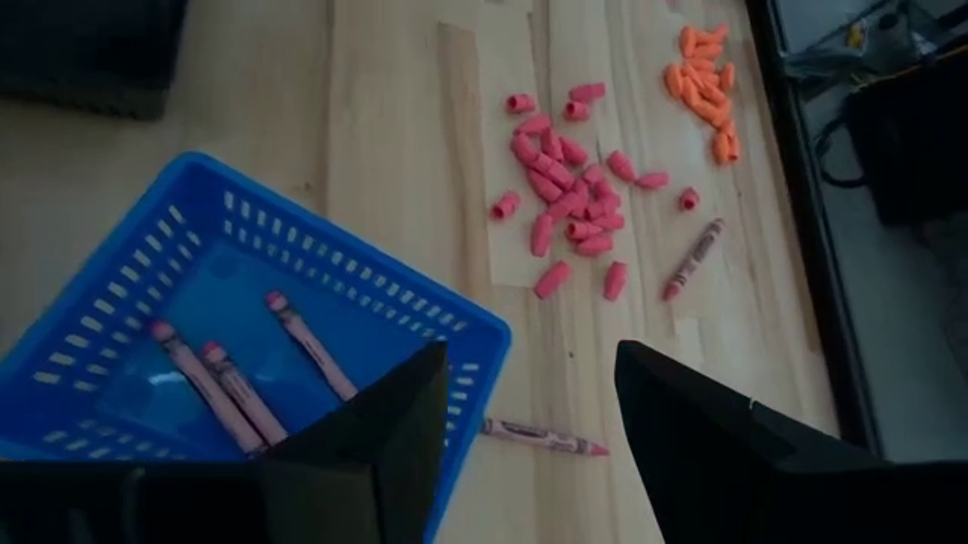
sideways move needed to align with the tilted blue tray at pixel 227,302? A rough figure will do. Say it as you would aloud.
Answer:
five inches left
Report the distance the tilted blue tray at pixel 227,302 lies ahead of the fingertips along the gripper's heading. A rough figure will do. Say it as you would aloud.
Answer:
four inches
